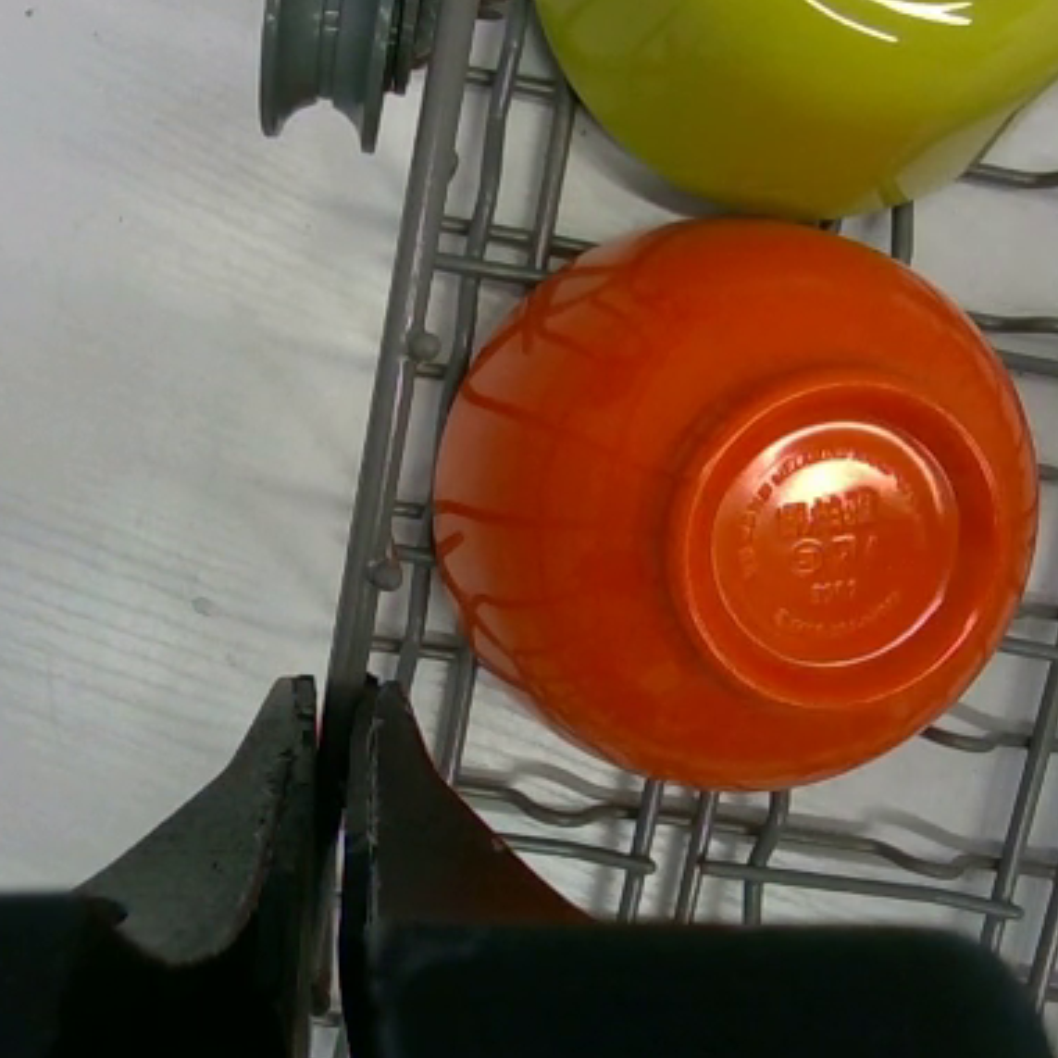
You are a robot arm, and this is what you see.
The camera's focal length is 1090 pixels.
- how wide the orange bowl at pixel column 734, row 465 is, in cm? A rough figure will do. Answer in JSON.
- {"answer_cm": 10}
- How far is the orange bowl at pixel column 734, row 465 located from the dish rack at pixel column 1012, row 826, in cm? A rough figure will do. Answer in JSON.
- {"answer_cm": 14}
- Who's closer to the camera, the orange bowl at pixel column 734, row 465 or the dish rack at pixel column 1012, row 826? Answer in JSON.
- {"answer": "orange bowl"}
